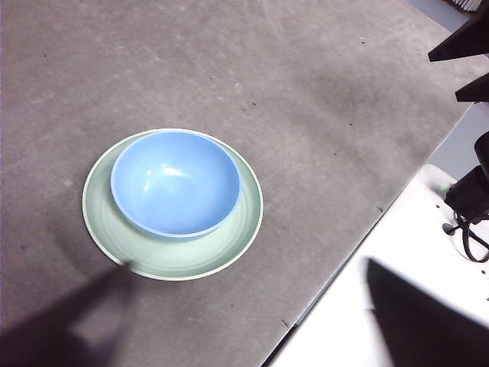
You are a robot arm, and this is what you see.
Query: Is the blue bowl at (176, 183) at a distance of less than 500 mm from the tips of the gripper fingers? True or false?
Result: true
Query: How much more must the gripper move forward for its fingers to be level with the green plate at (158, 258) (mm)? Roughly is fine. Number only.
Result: 212
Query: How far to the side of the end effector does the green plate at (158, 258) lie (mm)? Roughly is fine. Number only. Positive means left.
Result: +98
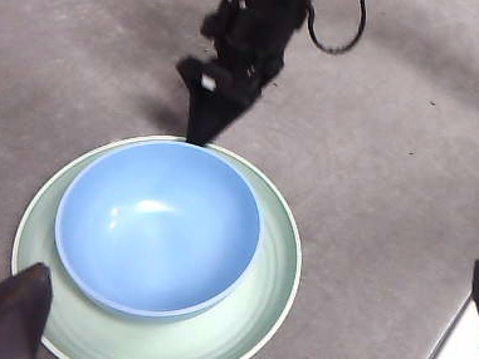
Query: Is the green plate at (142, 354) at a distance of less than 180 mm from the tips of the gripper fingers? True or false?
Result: false
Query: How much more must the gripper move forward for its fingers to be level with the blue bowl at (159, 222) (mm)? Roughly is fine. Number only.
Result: 282
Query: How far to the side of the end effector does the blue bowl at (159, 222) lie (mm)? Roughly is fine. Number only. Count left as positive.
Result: +82
